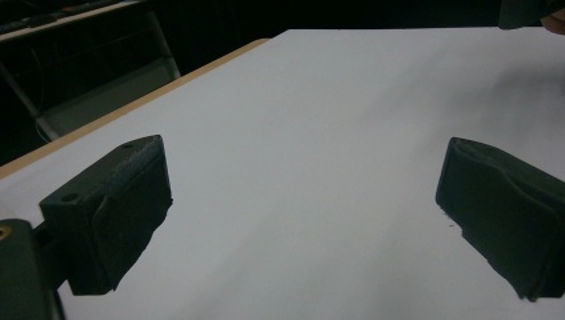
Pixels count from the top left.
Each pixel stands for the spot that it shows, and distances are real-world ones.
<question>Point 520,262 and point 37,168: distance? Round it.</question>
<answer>44 cm</answer>
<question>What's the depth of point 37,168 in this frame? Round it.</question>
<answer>34 cm</answer>
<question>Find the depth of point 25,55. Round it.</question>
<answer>142 cm</answer>
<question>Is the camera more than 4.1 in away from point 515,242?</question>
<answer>no</answer>
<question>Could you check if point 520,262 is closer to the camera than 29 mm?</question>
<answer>no</answer>
